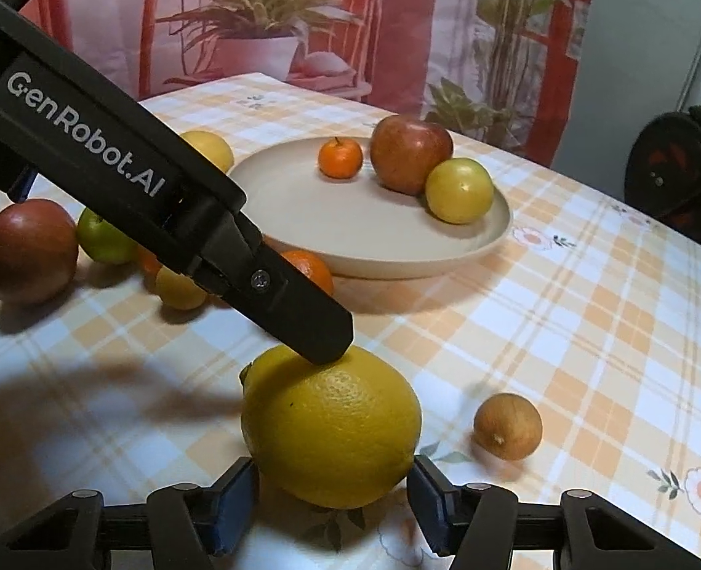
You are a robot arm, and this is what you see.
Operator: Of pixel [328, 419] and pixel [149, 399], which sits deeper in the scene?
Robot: pixel [149, 399]
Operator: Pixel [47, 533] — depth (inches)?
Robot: 2.4 inches
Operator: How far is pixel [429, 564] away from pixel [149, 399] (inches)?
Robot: 5.4 inches
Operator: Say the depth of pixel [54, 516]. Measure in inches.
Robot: 2.5 inches
